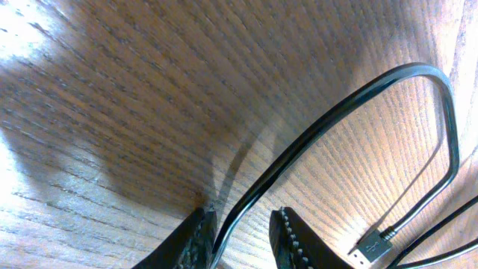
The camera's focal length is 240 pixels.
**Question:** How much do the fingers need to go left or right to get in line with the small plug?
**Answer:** Right by 10.4 centimeters.

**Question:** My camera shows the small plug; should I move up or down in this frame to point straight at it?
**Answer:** Down.

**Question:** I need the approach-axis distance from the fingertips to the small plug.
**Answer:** 6.1 centimeters.

